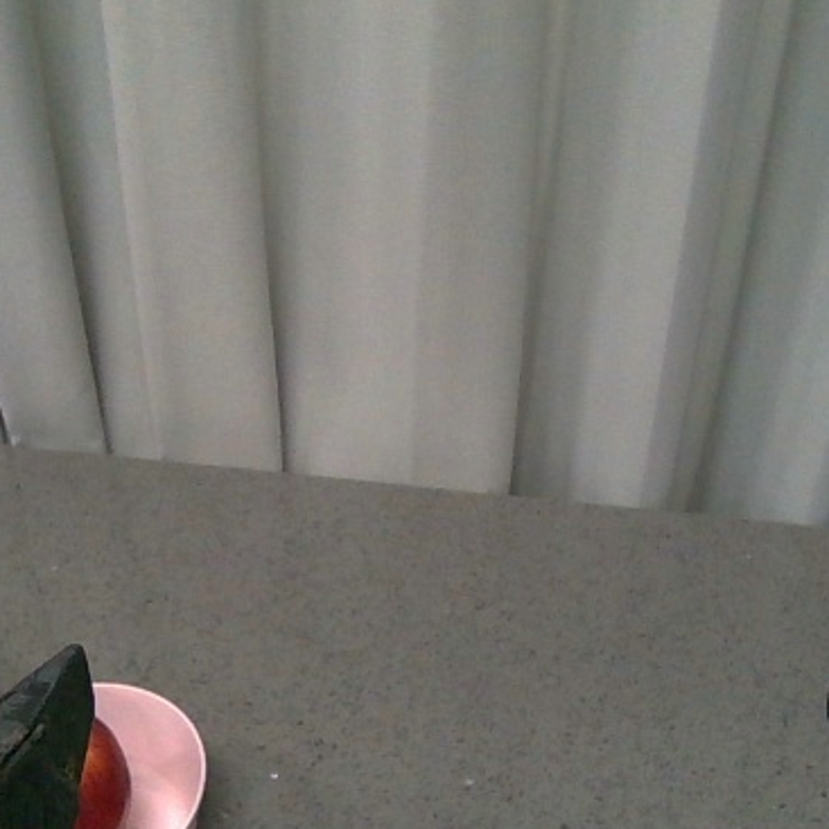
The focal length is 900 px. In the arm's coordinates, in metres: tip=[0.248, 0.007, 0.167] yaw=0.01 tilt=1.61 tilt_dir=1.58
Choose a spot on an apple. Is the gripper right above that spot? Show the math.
Apple: pixel (100, 791)
Going straight down, the gripper lands: below the picture
Offset right in the picture: about -0.125 m
Offset up in the picture: about 0.184 m
Picture right, in the arm's axes = (cos(yaw), sin(yaw)) = (cos(0.01), sin(0.01)) = (1.000, 0.010)
Picture up, in the arm's axes = (-sin(yaw), cos(yaw)) = (-0.010, 1.000)
Move = offset right * picture right + offset up * picture up = -0.125 * (1.000, 0.010) + 0.184 * (-0.010, 1.000) = (-0.127, 0.183) m
Goal = tip + move = (0.248, 0.007) + (-0.127, 0.183) = (0.121, 0.190) m
Length of the move = sqrt((-0.127)^2 + 0.183^2) = 0.223 m
Lined up (within 0.02 m)? 0.223 >= 0.02, so no
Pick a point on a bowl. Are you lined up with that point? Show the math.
Bowl: pixel (161, 782)
Going straight down, the gripper lands: below the picture
Offset right in the picture: about -0.117 m
Offset up in the picture: about 0.233 m
Picture right, in the arm's axes = (cos(yaw), sin(yaw)) = (cos(0.01), sin(0.01)) = (1.000, 0.010)
Picture up, in the arm's axes = (-sin(yaw), cos(yaw)) = (-0.010, 1.000)
Move = offset right * picture right + offset up * picture up = -0.117 * (1.000, 0.010) + 0.233 * (-0.010, 1.000) = (-0.119, 0.232) m
Goal = tip + move = (0.248, 0.007) + (-0.119, 0.232) = (0.129, 0.239) m
Length of the move = sqrt((-0.119)^2 + 0.232^2) = 0.261 m
Lined up (within 0.02 m)? 0.261 >= 0.02, so no
